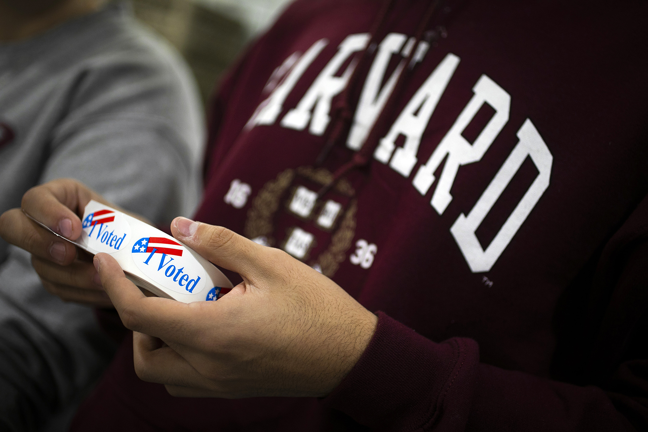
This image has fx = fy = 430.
Give me the depth of the roll of stickers at (149, 254). I need it in centimetres. Seen from the camera, the roll of stickers at (149, 254) lies at a depth of 22.7 centimetres.
In this picture, how far from the camera is pixel (316, 148) (centimetres)? The depth of pixel (316, 148) is 33.3 centimetres.
I want to know how far pixel (415, 142) is from the camera. I need it in centimetres. Along the camera's viewing axis, pixel (415, 142) is 30.0 centimetres out.
Along the viewing direction, how far away is pixel (570, 193) (centimetres)? Along the camera's viewing axis, pixel (570, 193) is 26.1 centimetres out.
Is pixel (510, 198) at less than 10 centimetres from the camera? True or false? False
